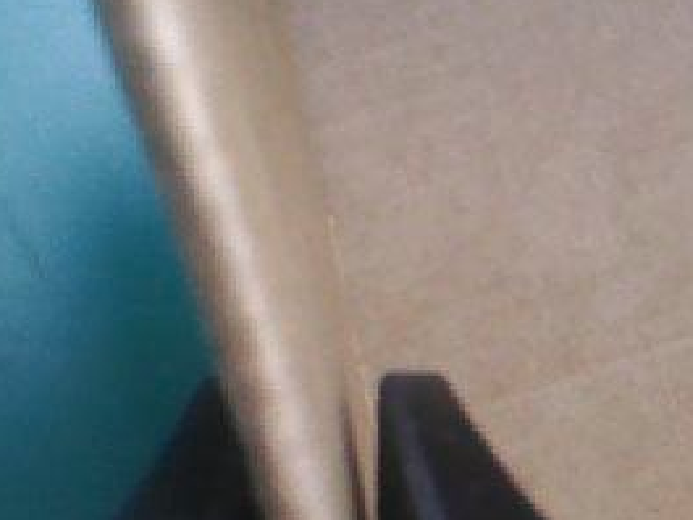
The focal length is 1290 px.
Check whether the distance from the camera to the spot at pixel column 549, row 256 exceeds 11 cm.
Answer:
Yes
